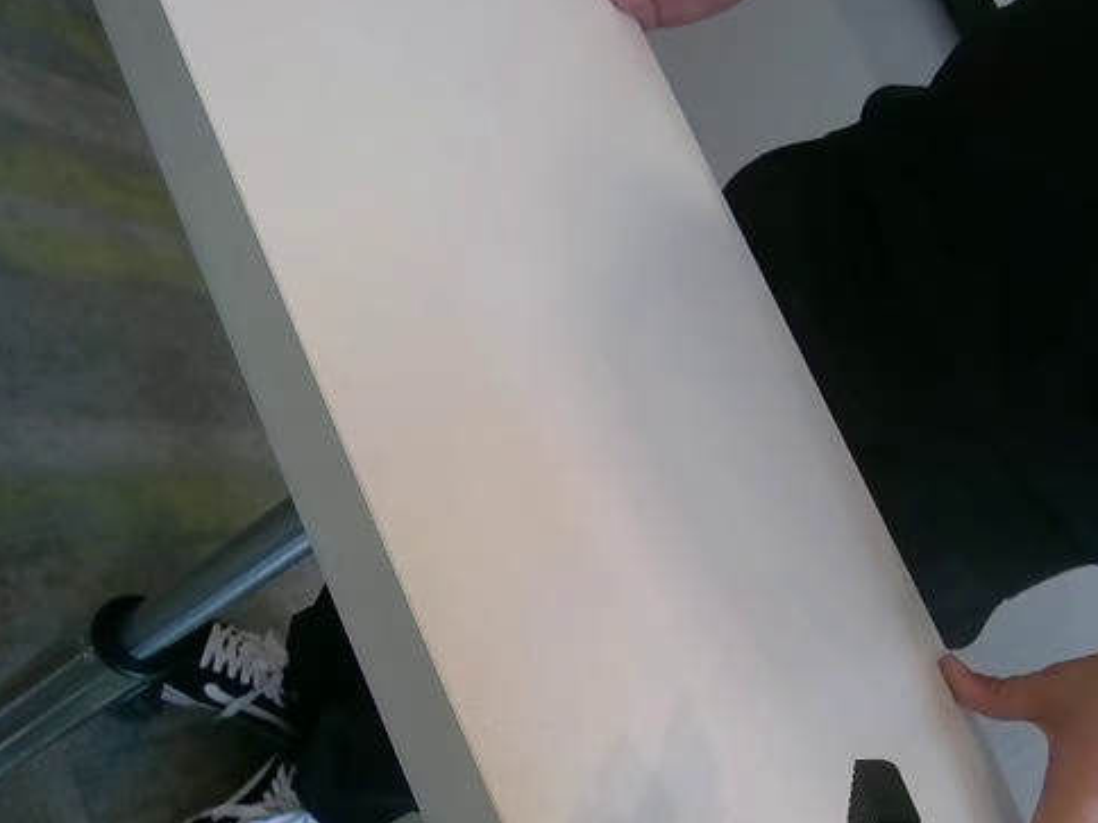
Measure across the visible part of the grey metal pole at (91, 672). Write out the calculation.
Physical span ≈ 4.2 cm
Opposite edges: (71, 640), (111, 703)
Span in the image = √((111 − 71)² + (703 − 640)²) = 75 px
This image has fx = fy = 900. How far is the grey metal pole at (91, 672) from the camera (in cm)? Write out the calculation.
Distance from the camera = focal length × physical span / span in the image = 900 × 4.2 / 75 = 50.4 cm
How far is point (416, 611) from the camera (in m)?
0.140
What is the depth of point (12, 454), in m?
0.937
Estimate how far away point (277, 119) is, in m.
0.166
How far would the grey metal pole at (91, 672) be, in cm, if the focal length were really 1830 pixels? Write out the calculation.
Distance from the camera = focal length × physical span / span in the image = 1830 × 4.2 / 75 = 102.5 cm
